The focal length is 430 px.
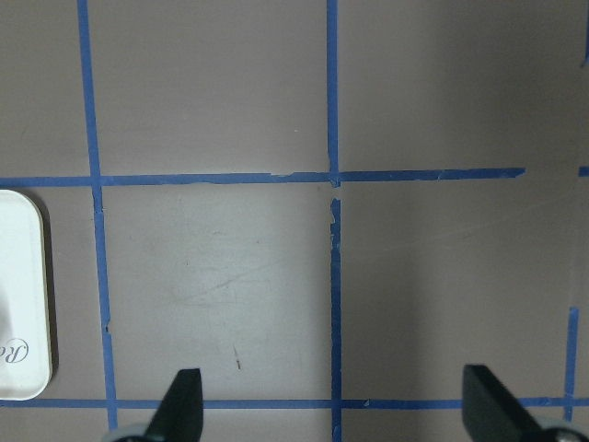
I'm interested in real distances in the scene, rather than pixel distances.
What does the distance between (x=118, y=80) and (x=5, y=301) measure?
0.26 meters

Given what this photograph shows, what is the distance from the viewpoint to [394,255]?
0.43m

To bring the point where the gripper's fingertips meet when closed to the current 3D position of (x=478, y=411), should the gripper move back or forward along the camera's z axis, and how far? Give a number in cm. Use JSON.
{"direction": "back", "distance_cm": 2.7}

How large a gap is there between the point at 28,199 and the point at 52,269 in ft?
0.25

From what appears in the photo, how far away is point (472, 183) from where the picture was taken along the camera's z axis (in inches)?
16.65

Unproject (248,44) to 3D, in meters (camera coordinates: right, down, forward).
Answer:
(-0.047, -0.172, 0.413)

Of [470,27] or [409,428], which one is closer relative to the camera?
[470,27]

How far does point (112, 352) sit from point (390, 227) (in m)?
0.32

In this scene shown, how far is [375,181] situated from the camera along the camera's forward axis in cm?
42.6

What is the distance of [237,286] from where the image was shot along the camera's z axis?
1.455ft

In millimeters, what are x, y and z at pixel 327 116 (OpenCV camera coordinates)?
(30, -104, 419)

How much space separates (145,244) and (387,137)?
10.56 inches

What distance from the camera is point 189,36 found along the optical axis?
414 mm

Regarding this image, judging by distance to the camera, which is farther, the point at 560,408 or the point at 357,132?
the point at 560,408

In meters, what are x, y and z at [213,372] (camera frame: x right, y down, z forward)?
(-0.089, 0.160, 0.456)

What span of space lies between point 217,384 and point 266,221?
0.18m

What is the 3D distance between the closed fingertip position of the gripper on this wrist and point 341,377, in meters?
0.31

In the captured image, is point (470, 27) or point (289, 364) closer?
point (470, 27)

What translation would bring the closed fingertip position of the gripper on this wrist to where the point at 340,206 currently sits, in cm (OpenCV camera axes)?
(3.2, -7.4, 27.0)

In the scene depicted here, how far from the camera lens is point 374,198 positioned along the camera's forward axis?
42.8 centimetres

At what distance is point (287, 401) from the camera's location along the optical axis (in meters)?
0.46

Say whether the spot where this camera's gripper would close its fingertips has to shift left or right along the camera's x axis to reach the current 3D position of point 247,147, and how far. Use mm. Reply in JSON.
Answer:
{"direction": "left", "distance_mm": 62}

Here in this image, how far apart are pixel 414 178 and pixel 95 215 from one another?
327 mm

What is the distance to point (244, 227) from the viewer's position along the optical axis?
1.429ft

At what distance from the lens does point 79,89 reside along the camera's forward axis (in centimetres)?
42.3
